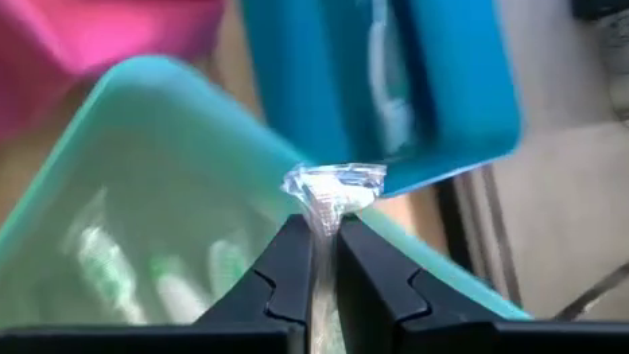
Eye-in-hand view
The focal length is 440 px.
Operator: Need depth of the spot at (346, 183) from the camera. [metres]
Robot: That's 0.106 metres.
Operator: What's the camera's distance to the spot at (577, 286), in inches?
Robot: Somewhere near 83.9 inches.
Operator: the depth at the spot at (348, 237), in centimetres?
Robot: Estimated at 9.1 centimetres.
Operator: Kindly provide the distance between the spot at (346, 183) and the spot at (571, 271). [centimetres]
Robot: 236.4 centimetres or so.
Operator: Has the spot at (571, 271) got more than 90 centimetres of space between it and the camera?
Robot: yes
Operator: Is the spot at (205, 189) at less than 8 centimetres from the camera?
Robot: no
